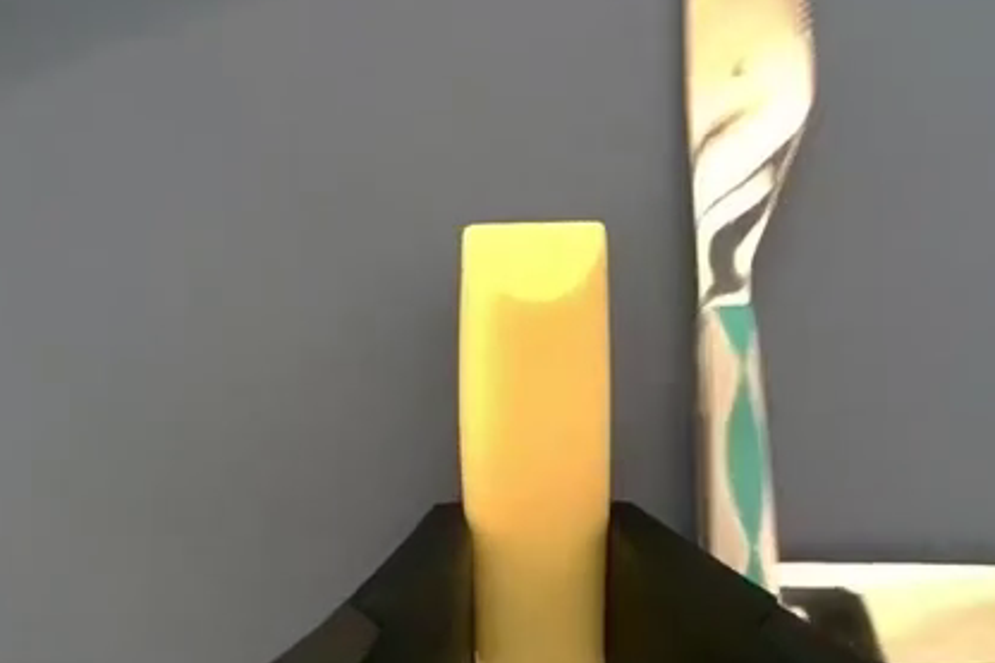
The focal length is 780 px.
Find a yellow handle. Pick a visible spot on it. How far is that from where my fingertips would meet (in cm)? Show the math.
Where the fingertips would meet: pixel (531, 536), depth ≈ 11.0 cm
Yellow handle: pixel (534, 343), depth ≈ 9.7 cm
Forward = object depth - fingertip depth = 9.7 - 11.0 = -1.3 cm
Right of the fingertips ≈ -0.1 cm
Down from the fingertips ≈ -2.6 cm
Total distance = sqrt(forward^2 + right^2 + down^2) = sqrt((-1.3)^2 + (-0.1)^2 + (-2.6)^2) = 2.9 cm
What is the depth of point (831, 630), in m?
0.116
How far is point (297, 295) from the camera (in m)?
0.119
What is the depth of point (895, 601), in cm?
11.7
